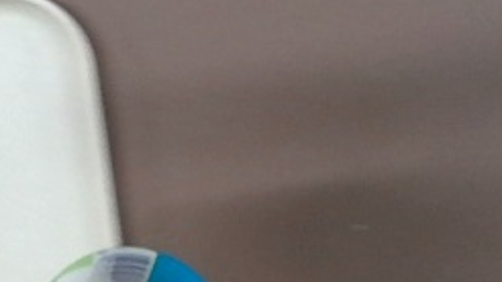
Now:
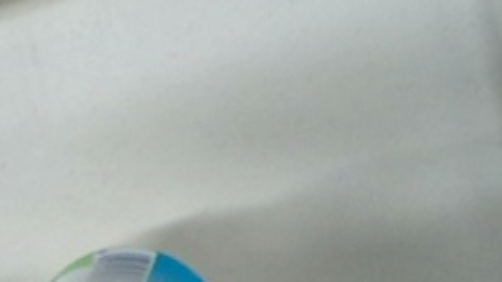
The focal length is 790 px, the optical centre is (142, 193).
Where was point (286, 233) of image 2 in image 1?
out of view
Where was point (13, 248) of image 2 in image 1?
out of view
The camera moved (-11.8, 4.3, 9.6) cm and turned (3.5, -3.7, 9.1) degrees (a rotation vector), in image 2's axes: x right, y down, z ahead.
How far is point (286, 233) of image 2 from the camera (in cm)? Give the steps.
Same point in image 1: out of view, so can't triangulate
Depth ≈ 25.5 cm
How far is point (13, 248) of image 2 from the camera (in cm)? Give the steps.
Same point in image 1: out of view, so can't triangulate
Depth ≈ 25.7 cm
